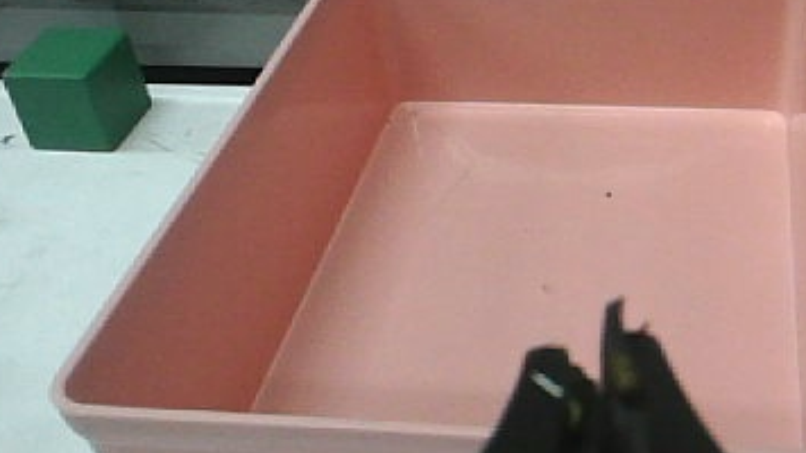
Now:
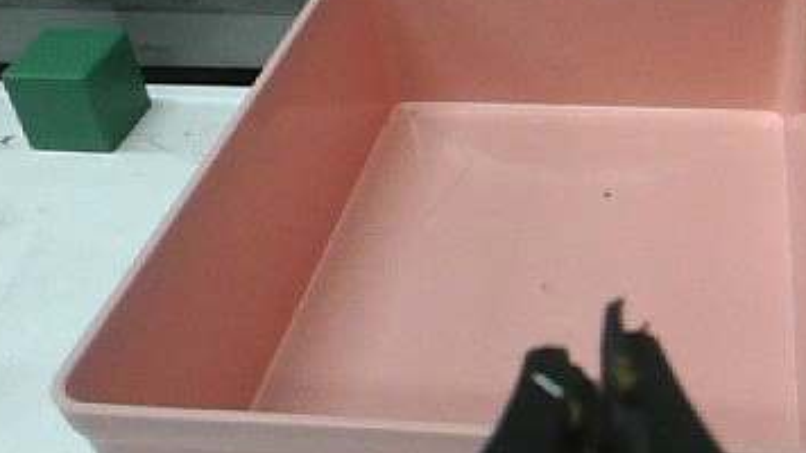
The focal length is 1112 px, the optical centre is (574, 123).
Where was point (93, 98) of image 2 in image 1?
[94, 98]
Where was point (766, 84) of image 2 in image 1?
[768, 84]
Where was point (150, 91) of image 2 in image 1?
[151, 91]
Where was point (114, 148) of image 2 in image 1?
[114, 147]
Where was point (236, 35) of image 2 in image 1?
[238, 34]
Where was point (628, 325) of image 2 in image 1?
[628, 324]
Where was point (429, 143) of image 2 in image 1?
[430, 143]
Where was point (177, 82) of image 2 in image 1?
[178, 81]
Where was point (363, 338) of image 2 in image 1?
[364, 339]
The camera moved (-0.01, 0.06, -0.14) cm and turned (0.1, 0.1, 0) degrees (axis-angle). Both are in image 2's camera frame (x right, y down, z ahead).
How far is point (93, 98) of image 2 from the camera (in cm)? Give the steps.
In image 1: (94, 98)
Lens distortion: small
Corrected for the turn = (94, 98) rotated by (-0.1, -0.1, 0) degrees = (92, 100)
Shift in y = 100 - 98 = 2 px, too small to triangulate
Estimated depth ≈ 59.5 cm
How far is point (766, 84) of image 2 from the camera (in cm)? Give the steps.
In image 1: (768, 84)
Lens distortion: small
Corrected for the turn = (768, 84) rotated by (-0.1, -0.1, 0) degrees = (766, 86)
Shift in y = 86 - 84 = 2 px, too small to triangulate
Estimated depth ≈ 59.2 cm
